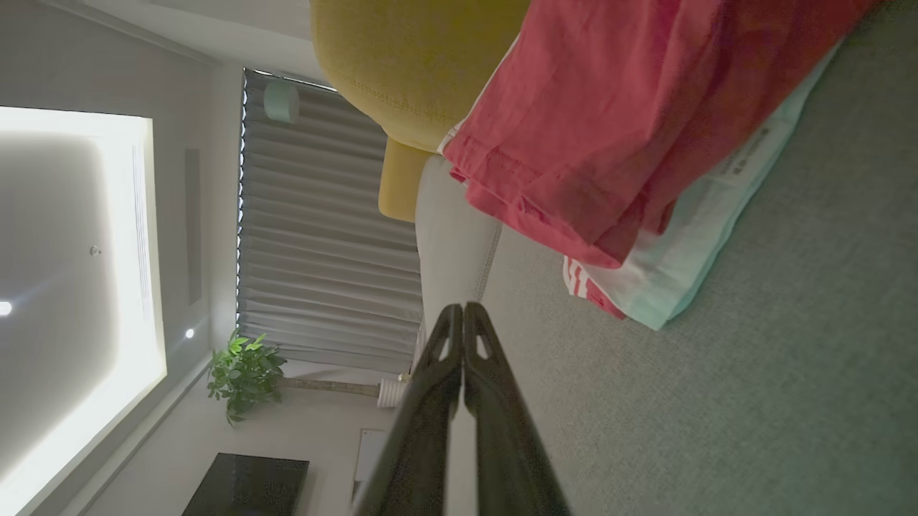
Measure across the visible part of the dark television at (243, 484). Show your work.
True size ≈ 71.7 cm
Opposite edges: (200, 484), (302, 484)
Apparent size = 302 − 200 = 102 px
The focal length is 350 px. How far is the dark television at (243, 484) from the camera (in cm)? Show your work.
Depth = focal length × true size / apparent size = 350 × 71.7 / 102 = 246.0 cm
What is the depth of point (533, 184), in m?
0.130
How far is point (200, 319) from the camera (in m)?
3.720
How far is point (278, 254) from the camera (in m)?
3.841
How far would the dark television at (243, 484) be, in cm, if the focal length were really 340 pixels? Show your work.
Depth = focal length × true size / apparent size = 340 × 71.7 / 102 = 239.0 cm
